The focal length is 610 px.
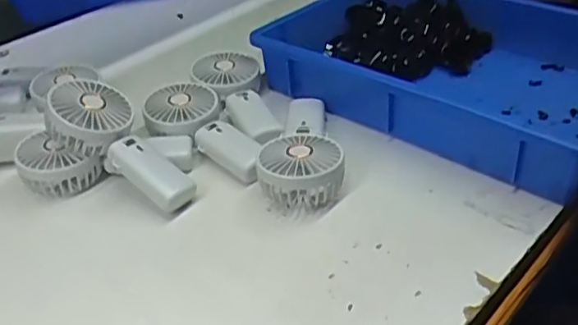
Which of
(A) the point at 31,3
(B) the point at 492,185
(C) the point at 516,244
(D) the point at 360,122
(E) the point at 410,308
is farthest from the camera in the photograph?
(A) the point at 31,3

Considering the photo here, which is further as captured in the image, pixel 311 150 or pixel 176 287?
pixel 311 150

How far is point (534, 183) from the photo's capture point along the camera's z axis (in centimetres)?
60.0

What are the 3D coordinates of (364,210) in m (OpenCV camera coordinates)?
(0.074, 0.048, 0.602)

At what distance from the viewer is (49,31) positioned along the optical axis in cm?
115.0

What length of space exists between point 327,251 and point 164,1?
0.684m

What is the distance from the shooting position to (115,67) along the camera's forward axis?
3.846ft

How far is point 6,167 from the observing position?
0.696 meters

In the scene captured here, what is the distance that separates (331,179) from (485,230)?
6.24 inches

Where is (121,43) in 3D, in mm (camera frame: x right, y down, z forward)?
(-316, -225, 1149)

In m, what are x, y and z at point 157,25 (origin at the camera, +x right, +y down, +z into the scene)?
(-0.242, -0.251, 1.115)

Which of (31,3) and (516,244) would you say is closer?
(516,244)

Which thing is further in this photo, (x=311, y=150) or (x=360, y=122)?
(x=360, y=122)

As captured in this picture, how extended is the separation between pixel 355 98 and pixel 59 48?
27.81 inches

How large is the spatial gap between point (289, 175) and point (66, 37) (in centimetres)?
74.9

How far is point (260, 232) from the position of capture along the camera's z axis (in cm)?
59.5

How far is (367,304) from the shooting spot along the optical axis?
0.511m

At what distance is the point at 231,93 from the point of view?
2.532 feet

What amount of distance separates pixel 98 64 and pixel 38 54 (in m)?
0.124

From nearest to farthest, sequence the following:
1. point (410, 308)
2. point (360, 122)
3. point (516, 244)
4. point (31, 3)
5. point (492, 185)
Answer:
point (410, 308) < point (516, 244) < point (492, 185) < point (360, 122) < point (31, 3)

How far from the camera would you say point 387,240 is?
1.889ft

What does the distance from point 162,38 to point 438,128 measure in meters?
0.658

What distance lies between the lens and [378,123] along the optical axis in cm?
71.5
